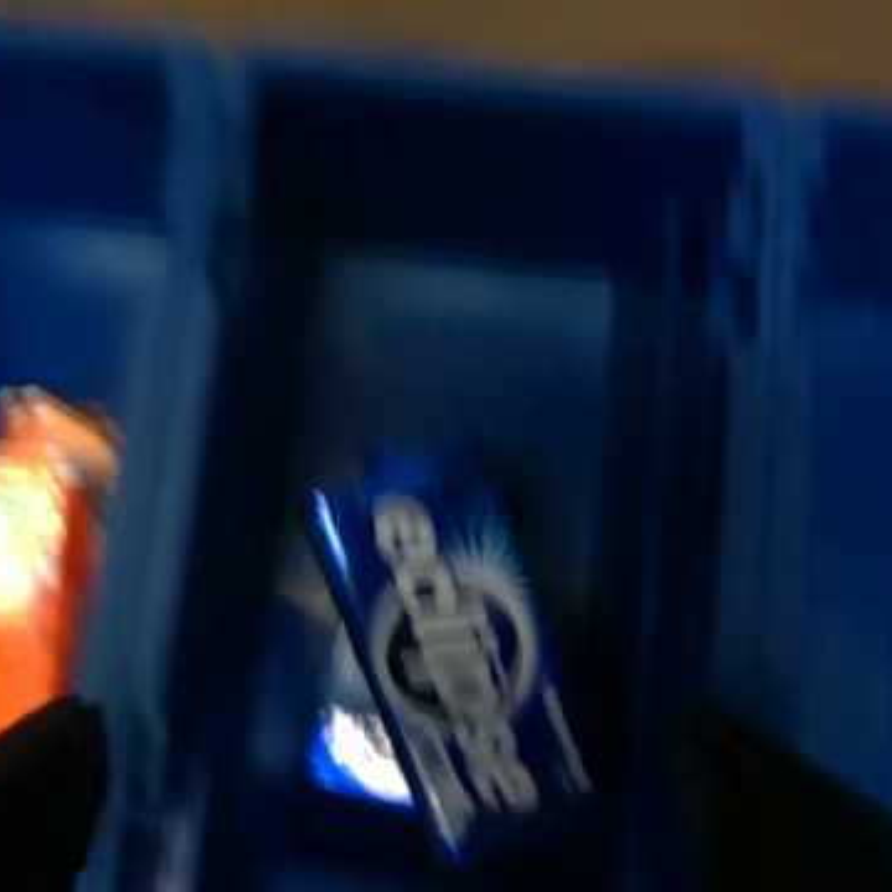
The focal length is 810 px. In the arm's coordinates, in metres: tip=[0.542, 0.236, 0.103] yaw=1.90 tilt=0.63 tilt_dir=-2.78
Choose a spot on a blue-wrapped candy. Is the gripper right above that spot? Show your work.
Blue-wrapped candy: pixel (442, 655)
Spot straight below the gripper: (408, 653)
Gap right in the picture: about 0.006 m
Gap up in the picture: about 0.000 m
Picture right, in the arm's axes = (cos(yaw), sin(yaw)) = (cos(1.90), sin(1.90)) = (-0.323, 0.946)
Picture up, in the arm's axes = (-sin(yaw), cos(yaw)) = (-0.946, -0.323)
Move = gap right * picture right + gap up * picture up = 0.006 * (-0.323, 0.946) + 0.000 * (-0.946, -0.323) = (-0.002, 0.006) m
New position = tip + move = (0.542, 0.236) + (-0.002, 0.006) = (0.540, 0.242) m
Length of the move = sqrt((-0.002)^2 + 0.006^2) = 0.006 m
Lined up (within 0.02 m)? 0.006 < 0.02, so yes
